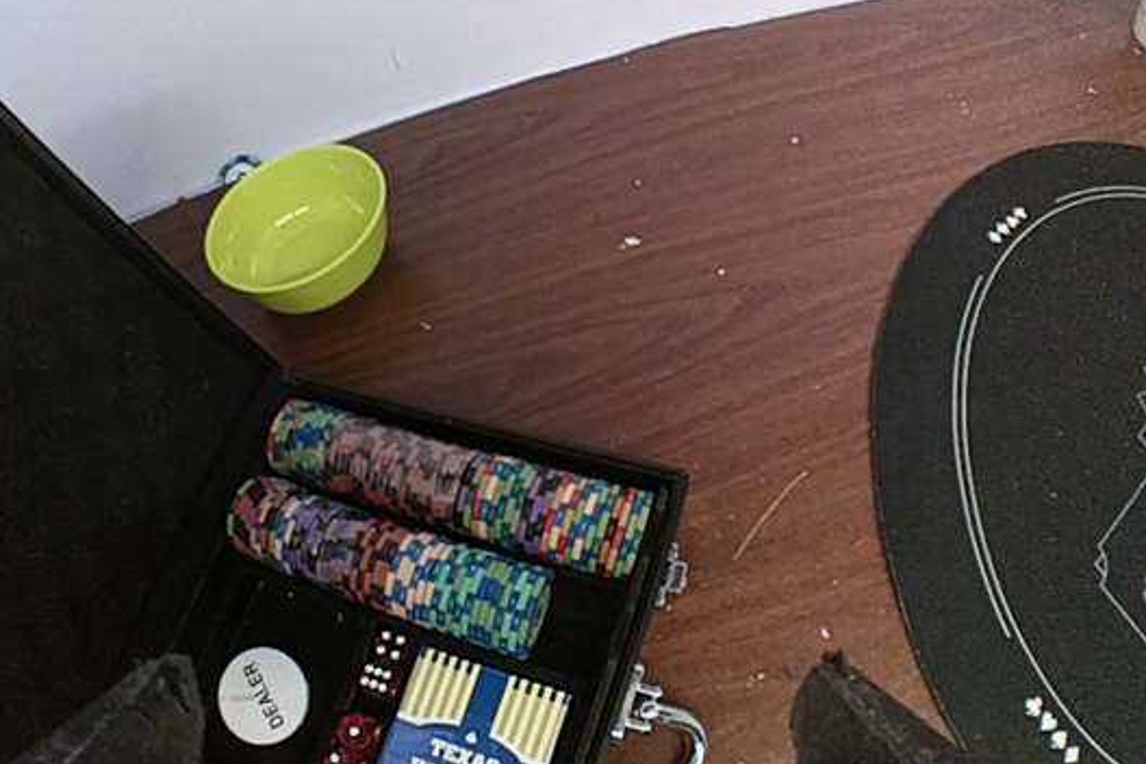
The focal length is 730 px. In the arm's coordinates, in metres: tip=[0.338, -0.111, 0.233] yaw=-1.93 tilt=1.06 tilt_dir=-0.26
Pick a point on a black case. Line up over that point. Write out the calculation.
Black case: pixel (22, 419)
Spot straight below the gripper: (591, 759)
Offset right in the picture ≈ -0.220 m
Offset up in the picture ≈ 0.113 m
Picture right, in the arm's axes = (cos(yaw), sin(yaw)) = (cos(-1.93), sin(-1.93)) = (-0.352, -0.936)
Picture up, in the arm's axes = (-sin(yaw), cos(yaw)) = (0.936, -0.352)
Move = offset right · picture right + offset up · picture up = -0.220 · (-0.352, -0.936) + 0.113 · (0.936, -0.352) = (0.183, 0.166) m
Goal = tip + move = (0.338, -0.111) + (0.183, 0.166) = (0.521, 0.055) m
Distance to move = √(0.183² + 0.166²) = 0.247 m
Already lined up (within 0.02 m)? 0.247 ≥ 0.02, so no
